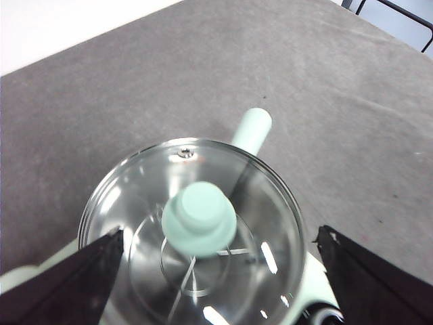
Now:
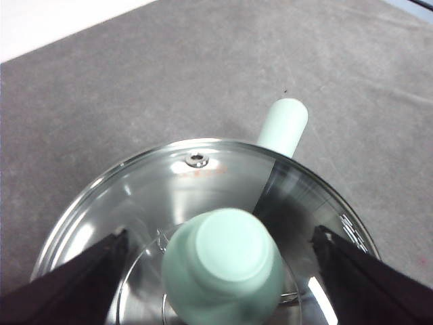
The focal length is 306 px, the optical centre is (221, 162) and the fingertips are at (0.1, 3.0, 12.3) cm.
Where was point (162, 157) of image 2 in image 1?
[162, 151]
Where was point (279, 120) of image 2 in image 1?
[249, 126]
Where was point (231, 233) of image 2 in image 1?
[203, 195]
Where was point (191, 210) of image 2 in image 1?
[181, 188]
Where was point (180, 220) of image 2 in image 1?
[172, 194]
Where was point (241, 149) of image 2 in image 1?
[218, 147]
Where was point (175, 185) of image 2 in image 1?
[170, 171]
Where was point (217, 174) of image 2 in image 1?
[199, 163]
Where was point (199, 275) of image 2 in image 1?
[185, 219]
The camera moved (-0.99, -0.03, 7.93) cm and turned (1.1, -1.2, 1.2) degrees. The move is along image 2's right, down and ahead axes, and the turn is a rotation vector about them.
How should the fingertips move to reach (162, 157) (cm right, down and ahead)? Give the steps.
Same point in image 1: (162, 151)
Lens distortion: small
Corrected for the turn = (162, 151) rotated by (-1.1, 1.2, -1.2) degrees = (168, 158)
Parallax in x = 168 - 162 = 6 px, too small to triangulate
Depth by eye ≈ 17.3 cm
Right of the camera = (x - centre x) * depth / focal length = (162 - 221) * 17.3 / 306 = -3.3 cm
Down from the camera = (y - centre y) * depth / focal length = (157 - 162) * 17.3 / 306 = -0.3 cm
From the fingertips = (right, down, depth) - fingertips = (-3.3, -0.3, 17.3) - (0.1, 3.0, 12.3) = (-3.4, -3.3, 5.0) cm
Would the fingertips close on that exact spot? no
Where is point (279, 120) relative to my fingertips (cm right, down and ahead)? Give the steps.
Same point in image 1: (249, 126)
Lens distortion: small
Corrected for the turn = (249, 126) rotated by (-1.1, 1.2, -1.2) degrees = (255, 131)
Parallax in x = 255 - 279 = -24 px
Pixels from centre = 255 - 221 = 34 px
Depth = (focal length * move right - pixels from centre * move ahead) / parallax = (306 * (-0.99) - 34 * 7.93) / (-24) = (-302.94 - 269.62) / (-24) = -572.56 / (-24) = 23.9 cm
Right of the camera = (x - centre x) * depth / focal length = (279 - 221) * 23.9 / 306 = 4.5 cm
Down from the camera = (y - centre y) * depth / focal length = (120 - 162) * 23.9 / 306 = -3.3 cm
From the fingertips = (right, down, depth) - fingertips = (4.5, -3.3, 23.9) - (0.1, 3.0, 12.3) = (4.4, -6.3, 11.6) cm
Would the fingertips close on that exact spot? no
